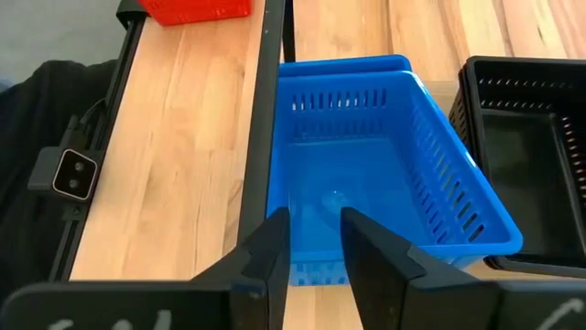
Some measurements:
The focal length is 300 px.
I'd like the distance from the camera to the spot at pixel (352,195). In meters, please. roughly 0.23m
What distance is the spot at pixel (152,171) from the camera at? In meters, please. roughly 0.33m
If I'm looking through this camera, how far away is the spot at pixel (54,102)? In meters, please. roughly 0.56m
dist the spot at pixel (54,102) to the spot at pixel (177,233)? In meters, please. roughly 0.46m
